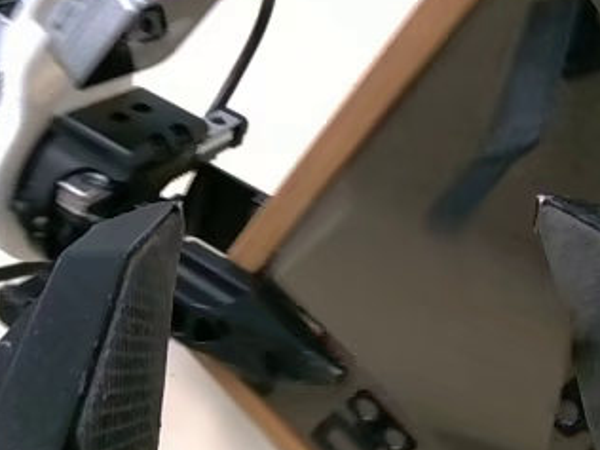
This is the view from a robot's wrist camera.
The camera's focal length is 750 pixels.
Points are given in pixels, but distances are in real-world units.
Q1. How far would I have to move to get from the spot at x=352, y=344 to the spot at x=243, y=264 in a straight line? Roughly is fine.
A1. about 4 cm

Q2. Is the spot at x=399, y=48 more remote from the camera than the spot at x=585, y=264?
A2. yes

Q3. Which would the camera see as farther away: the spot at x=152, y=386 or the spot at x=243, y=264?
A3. the spot at x=243, y=264

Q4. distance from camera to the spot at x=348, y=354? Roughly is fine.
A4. about 20 cm

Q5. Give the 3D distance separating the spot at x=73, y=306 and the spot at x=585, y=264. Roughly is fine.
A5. about 6 cm

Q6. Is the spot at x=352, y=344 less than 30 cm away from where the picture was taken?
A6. yes

